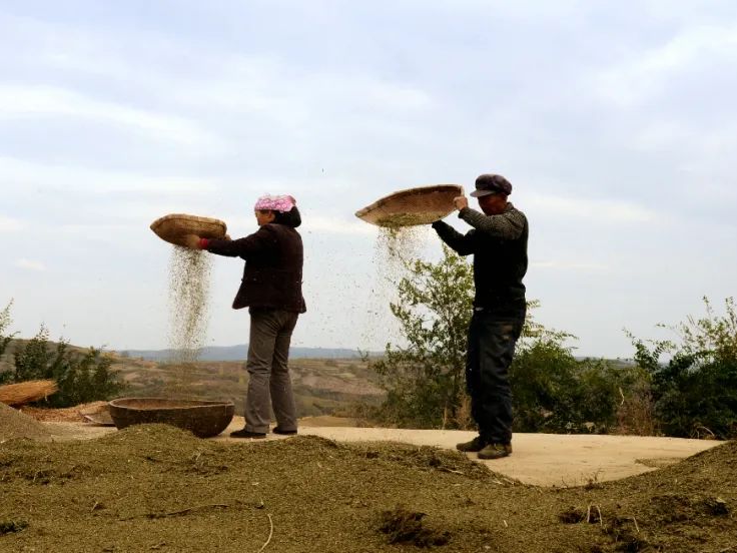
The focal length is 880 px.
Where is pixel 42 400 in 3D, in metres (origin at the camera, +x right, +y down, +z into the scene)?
(-3.44, 1.31, 9.11)

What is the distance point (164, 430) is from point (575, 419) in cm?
418

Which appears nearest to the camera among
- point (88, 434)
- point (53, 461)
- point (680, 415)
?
point (53, 461)

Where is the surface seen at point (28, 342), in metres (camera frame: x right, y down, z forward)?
(-3.84, 0.74, 9.75)

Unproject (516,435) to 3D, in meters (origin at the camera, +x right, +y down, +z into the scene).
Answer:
(1.07, 1.16, 6.50)

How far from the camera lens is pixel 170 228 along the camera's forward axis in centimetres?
627

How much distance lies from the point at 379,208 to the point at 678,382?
3.50 m

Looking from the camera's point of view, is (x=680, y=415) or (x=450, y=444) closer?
(x=450, y=444)

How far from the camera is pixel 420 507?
3.40m

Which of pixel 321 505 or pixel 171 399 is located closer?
pixel 321 505

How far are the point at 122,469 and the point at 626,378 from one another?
207 inches

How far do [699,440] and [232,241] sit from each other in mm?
3600

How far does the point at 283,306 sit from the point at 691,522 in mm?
3351

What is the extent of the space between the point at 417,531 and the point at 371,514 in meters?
0.38

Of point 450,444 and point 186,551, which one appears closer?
point 186,551

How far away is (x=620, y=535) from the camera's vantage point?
2.98m

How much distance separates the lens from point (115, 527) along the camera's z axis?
126 inches

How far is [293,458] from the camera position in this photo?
4.43m

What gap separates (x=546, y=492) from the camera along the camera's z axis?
153 inches

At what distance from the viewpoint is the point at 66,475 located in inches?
159

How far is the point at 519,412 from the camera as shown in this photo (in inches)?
320

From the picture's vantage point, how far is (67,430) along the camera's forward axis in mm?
6443

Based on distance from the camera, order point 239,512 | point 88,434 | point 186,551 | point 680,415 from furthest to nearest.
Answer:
point 680,415 > point 88,434 > point 239,512 > point 186,551
